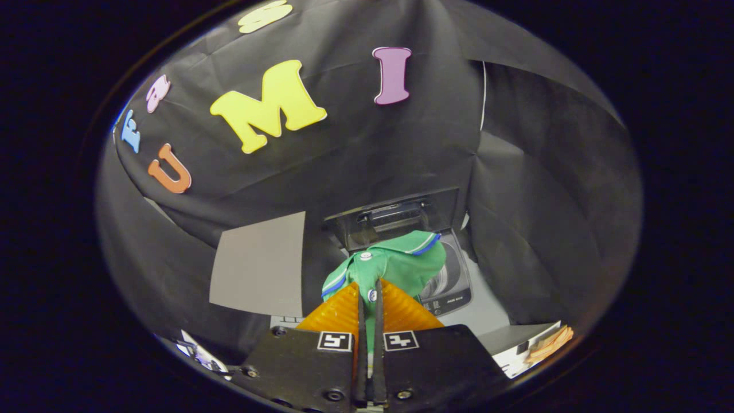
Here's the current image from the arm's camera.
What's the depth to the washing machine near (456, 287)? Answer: Roughly 484 mm from the viewpoint.
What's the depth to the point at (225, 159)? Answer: Roughly 537 mm from the viewpoint.
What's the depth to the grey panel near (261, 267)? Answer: Roughly 387 mm from the viewpoint.
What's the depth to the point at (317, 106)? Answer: Roughly 505 mm from the viewpoint.
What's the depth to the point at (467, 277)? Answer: Roughly 485 mm from the viewpoint.
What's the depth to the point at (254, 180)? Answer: Roughly 693 mm from the viewpoint.
